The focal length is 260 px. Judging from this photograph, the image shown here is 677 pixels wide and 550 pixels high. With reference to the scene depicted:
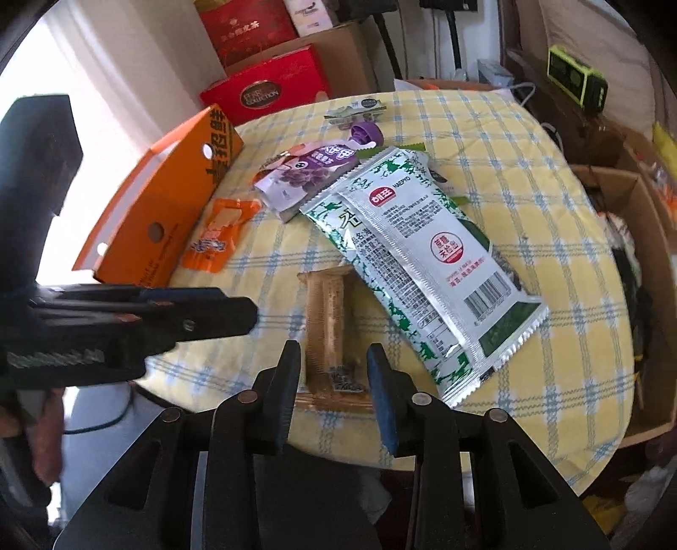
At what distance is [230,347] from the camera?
0.159m

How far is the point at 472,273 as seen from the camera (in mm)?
113

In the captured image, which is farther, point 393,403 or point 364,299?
point 364,299

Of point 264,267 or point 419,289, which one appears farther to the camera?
point 264,267

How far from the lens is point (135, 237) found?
6.85 inches

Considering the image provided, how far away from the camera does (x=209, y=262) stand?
0.662 feet

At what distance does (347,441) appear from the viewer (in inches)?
4.33

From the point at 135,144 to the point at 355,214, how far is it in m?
0.481

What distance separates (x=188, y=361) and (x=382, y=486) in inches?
5.88

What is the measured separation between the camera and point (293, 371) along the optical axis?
94 millimetres

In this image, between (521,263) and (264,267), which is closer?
(521,263)

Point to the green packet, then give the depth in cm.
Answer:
[423, 262], 12.1 cm

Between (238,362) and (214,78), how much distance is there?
30.63 inches

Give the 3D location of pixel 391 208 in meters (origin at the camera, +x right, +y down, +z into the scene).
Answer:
(0.032, -0.039, 0.134)

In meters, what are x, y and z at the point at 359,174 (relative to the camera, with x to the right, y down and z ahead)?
(0.018, -0.068, 0.156)

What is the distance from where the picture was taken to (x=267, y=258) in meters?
0.189

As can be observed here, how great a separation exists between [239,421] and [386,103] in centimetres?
34.4

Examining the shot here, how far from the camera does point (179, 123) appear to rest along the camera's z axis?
1.387 feet
